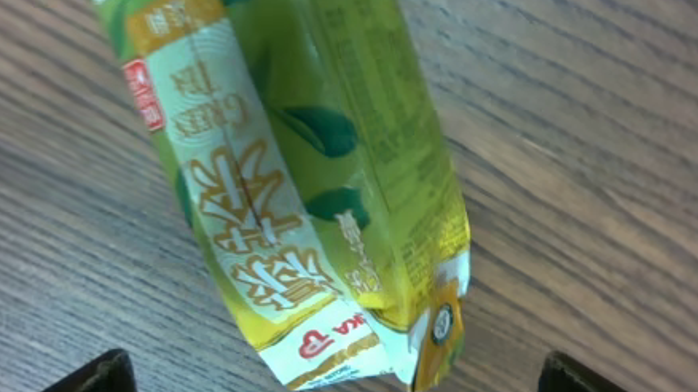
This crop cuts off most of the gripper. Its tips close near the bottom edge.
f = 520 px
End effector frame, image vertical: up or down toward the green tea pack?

up

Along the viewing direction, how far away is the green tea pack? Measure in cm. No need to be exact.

10 centimetres

